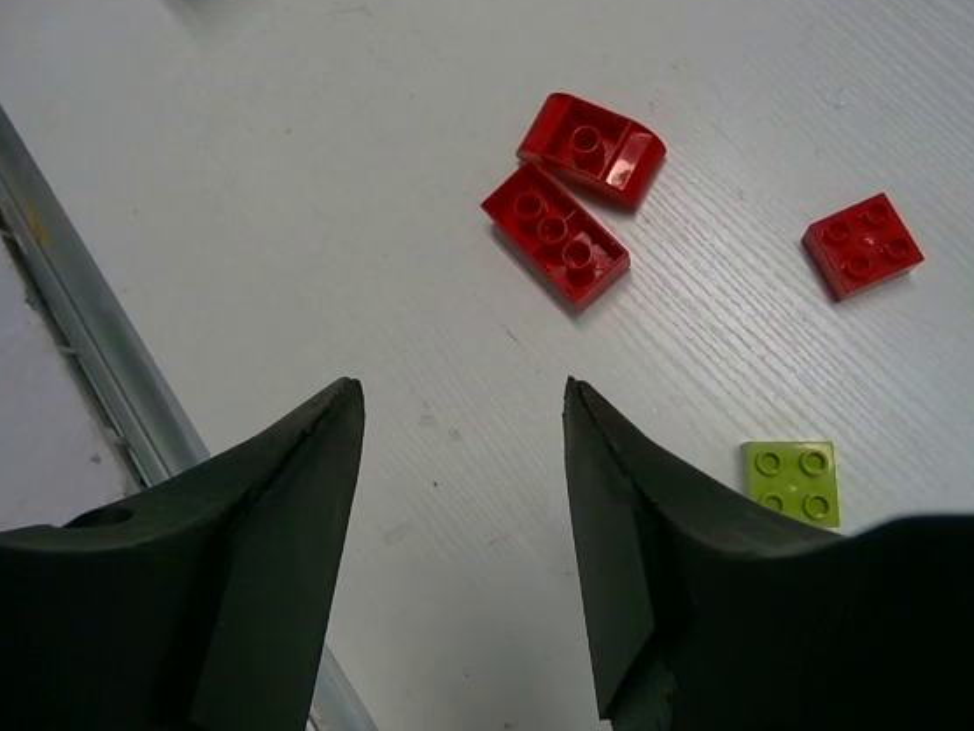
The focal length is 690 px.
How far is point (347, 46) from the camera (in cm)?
37.6
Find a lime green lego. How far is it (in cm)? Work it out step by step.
Pixel: (792, 475)
Edge pixels: (748, 484), (834, 484)
Size in the image = 834 - 748 = 86 px
Real size ~ 3.1 cm
Depth = focal length * real size / size in the image = 690 * 3.1 / 86 = 24.9 cm
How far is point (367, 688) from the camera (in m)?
0.304
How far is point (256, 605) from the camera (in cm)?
8.5
